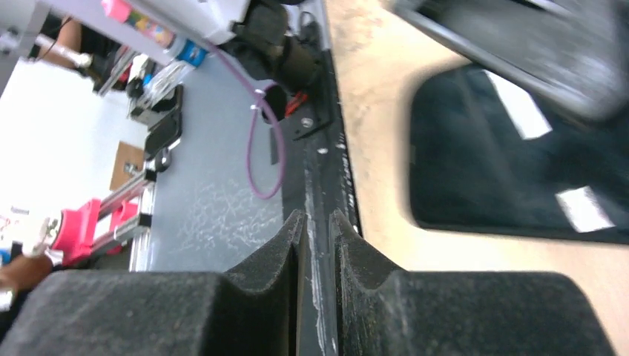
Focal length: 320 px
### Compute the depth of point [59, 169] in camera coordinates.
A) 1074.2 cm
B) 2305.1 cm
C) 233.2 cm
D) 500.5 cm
C) 233.2 cm

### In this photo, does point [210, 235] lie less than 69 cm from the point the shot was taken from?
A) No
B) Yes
B) Yes

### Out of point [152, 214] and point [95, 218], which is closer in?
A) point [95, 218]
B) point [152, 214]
B) point [152, 214]

